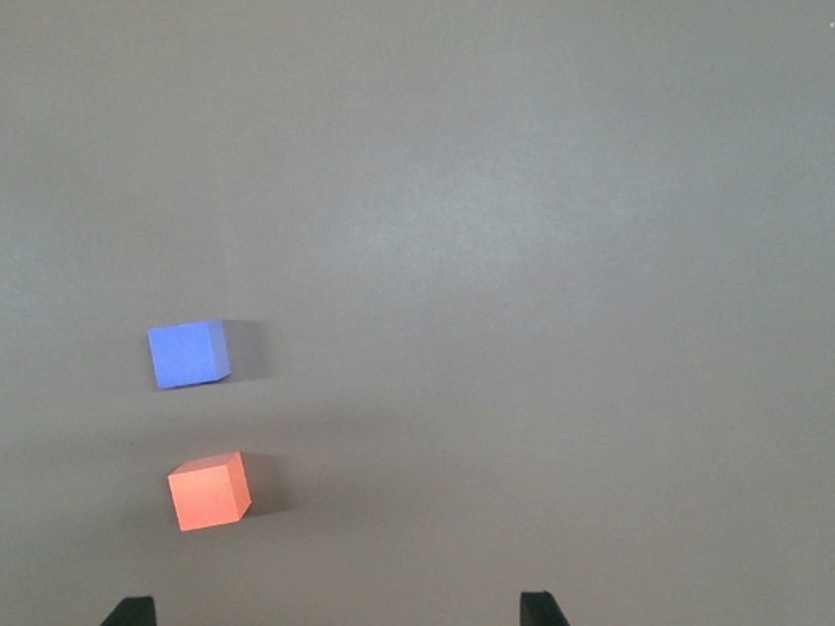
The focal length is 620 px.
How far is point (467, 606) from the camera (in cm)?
71.1
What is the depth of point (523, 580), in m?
0.705
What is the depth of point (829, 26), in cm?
62.2
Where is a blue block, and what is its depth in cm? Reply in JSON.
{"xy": [190, 352], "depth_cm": 60.5}
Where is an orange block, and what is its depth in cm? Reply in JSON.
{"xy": [211, 496], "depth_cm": 62.6}
